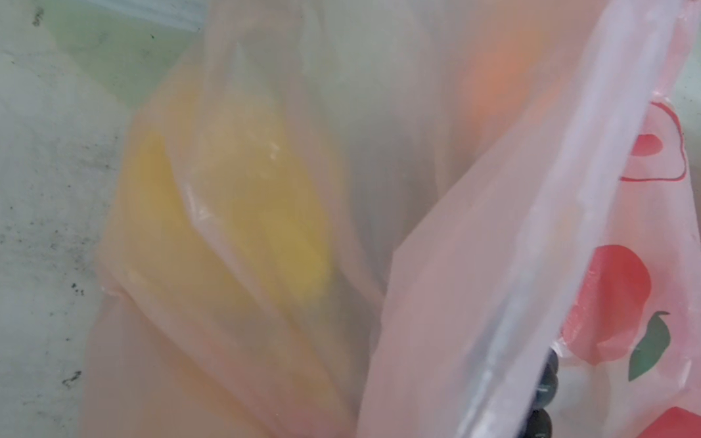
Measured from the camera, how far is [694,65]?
0.376m

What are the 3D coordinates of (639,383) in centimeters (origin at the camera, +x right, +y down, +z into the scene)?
(12.1, 6.4, 17.2)

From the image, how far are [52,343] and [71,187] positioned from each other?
0.049 meters

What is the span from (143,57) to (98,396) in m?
0.121

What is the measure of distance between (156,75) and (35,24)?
1.66 inches

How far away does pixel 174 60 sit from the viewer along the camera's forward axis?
0.638 ft

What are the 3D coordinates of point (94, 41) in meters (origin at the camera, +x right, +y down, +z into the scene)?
(-0.099, -0.065, 0.185)

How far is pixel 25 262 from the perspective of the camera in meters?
0.154

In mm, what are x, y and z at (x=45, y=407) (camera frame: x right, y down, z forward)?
(-90, 53, 144)

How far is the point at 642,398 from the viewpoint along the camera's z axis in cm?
17.0

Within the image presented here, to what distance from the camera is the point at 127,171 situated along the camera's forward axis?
171mm

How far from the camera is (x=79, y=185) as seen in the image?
0.167 m

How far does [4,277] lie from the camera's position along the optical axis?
151 millimetres

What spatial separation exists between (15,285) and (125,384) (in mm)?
45

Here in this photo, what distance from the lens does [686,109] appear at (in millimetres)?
345

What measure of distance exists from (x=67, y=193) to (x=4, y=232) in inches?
0.82

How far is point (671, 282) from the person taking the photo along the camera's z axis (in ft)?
0.587

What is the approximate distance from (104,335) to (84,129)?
7.1cm
